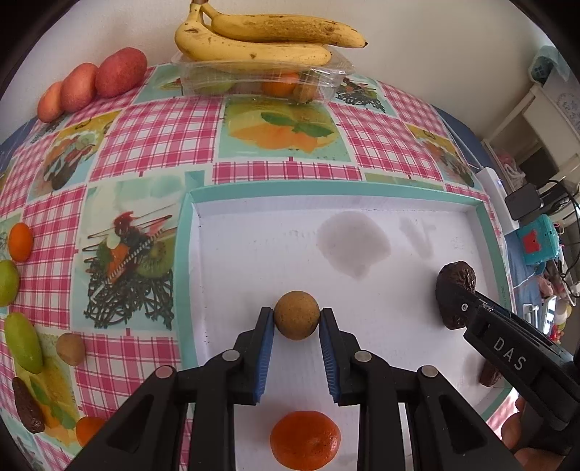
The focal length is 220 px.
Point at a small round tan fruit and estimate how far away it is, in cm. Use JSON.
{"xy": [296, 315], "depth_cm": 10.6}
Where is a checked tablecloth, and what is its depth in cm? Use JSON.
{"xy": [152, 133], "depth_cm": 15.1}
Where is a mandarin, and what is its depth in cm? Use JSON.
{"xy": [305, 442], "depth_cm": 8.2}
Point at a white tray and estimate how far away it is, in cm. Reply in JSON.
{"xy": [362, 202], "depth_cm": 15.9}
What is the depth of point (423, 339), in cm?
14.4
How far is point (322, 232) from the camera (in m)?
0.15
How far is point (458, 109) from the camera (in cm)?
32.6
